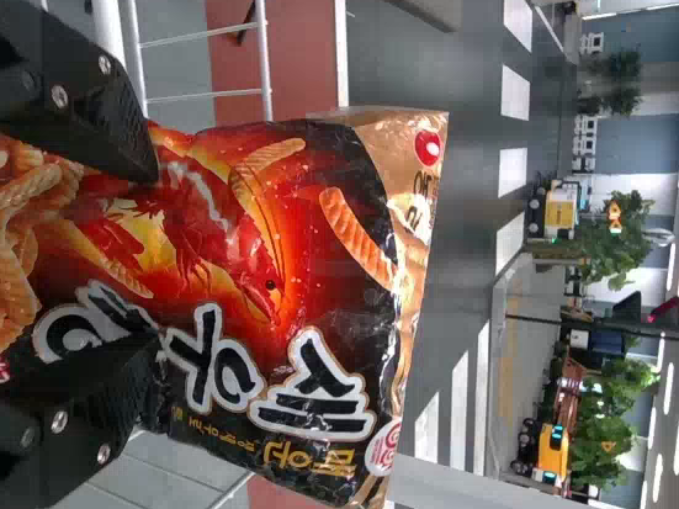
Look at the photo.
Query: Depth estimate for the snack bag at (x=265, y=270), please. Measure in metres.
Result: 0.162 m
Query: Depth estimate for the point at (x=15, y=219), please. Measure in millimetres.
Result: 162 mm
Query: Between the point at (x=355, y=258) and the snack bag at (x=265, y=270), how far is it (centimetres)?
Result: 3.1 cm
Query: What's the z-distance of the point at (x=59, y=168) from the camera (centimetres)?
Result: 16.4 cm
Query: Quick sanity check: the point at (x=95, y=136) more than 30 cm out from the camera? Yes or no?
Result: no
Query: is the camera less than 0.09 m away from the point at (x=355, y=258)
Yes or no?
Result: no
